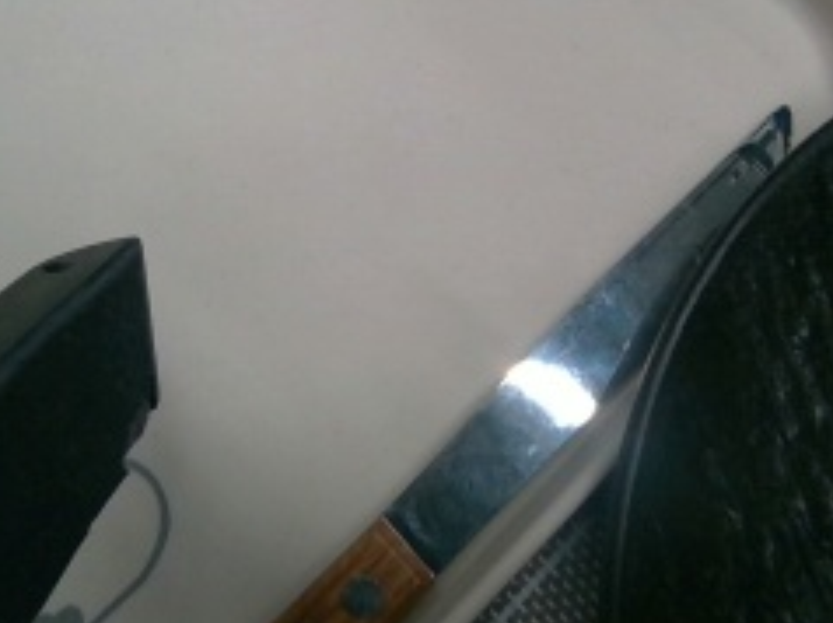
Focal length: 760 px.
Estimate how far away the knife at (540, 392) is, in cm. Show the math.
True size: about 1.6 cm
Endpoints: (514, 367), (580, 429)
Size in pixels = sqrt((580 - 514)^2 + (429 - 367)^2) = 91 px
Depth = focal length * true size / size in pixels = 760 * 1.6 / 91 = 13.4 cm
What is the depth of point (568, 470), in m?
0.12
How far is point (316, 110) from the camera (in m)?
0.15
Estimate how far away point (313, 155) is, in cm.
15.1
